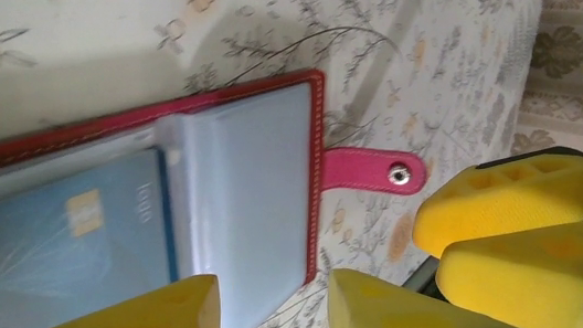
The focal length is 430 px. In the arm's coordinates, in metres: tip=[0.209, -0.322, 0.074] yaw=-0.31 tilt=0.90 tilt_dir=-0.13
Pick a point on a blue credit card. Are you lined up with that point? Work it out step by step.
Blue credit card: at (70, 247)
Where the gripper would land if lowered vertically: (144, 225)
Error right in the image ~ -0.021 m
Error up in the image ~ 0.003 m
Image right, in the arm's axes = (cos(yaw), sin(yaw)) = (cos(-0.31), sin(-0.31)) = (0.952, -0.305)
Image up, in the arm's axes = (-sin(yaw), cos(yaw)) = (0.305, 0.952)
Move = error right * image right + error up * image up = -0.021 * (0.952, -0.305) + 0.003 * (0.305, 0.952) = (-0.019, 0.009) m
New position = tip + move = (0.209, -0.322) + (-0.019, 0.009) = (0.190, -0.313) m
Length of the move = sqrt((-0.019)**2 + 0.009**2) = 0.021 m
Lined up (within 0.02 m)? 0.021 >= 0.02, so no
